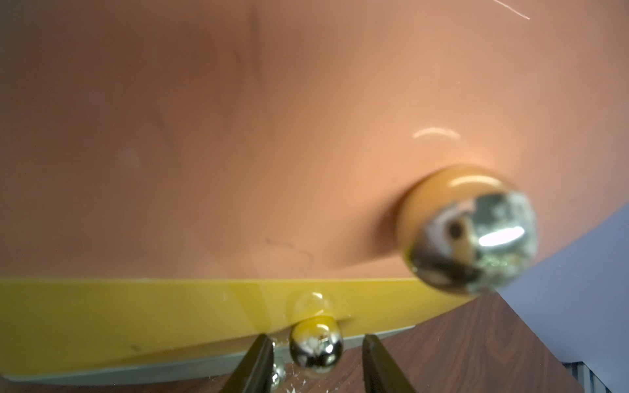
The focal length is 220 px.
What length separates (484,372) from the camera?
29.1cm

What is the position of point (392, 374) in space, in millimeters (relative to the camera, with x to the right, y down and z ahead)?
(24, 47, 68)

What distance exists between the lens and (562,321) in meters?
0.38

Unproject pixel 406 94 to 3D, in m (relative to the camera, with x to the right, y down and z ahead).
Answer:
(0.018, -0.021, 0.043)

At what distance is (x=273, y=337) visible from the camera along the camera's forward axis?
0.10 metres

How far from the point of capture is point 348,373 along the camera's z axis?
22.0cm

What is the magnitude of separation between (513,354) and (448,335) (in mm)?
130

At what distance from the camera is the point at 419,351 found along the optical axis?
0.27m

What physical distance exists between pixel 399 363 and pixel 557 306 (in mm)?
353

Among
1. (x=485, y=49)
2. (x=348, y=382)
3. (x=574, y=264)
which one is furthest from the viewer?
(x=574, y=264)

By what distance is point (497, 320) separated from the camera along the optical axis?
0.36 metres

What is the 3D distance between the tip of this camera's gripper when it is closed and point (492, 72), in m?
0.10

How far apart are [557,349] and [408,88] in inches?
23.67

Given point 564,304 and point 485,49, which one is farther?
point 564,304

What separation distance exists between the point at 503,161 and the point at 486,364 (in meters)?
0.37

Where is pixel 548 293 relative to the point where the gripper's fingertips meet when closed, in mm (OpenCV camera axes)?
(412, 83, 293)

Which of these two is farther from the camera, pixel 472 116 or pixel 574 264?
pixel 574 264

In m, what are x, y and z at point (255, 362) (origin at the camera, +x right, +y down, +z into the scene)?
(-0.020, 0.048, 0.075)

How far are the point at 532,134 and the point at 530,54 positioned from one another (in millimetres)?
17

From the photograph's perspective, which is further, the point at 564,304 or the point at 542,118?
the point at 564,304

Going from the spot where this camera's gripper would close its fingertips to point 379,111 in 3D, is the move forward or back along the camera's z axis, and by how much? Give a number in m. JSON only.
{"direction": "back", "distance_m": 0.052}

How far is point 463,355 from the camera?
292mm

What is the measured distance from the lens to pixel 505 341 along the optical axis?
341mm

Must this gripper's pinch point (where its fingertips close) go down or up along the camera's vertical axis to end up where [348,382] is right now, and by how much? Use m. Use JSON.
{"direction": "down", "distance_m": 0.105}

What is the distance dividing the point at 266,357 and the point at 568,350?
579 mm

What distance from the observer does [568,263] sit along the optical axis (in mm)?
361

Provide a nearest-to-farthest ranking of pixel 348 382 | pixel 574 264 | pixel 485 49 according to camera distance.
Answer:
pixel 485 49 < pixel 348 382 < pixel 574 264
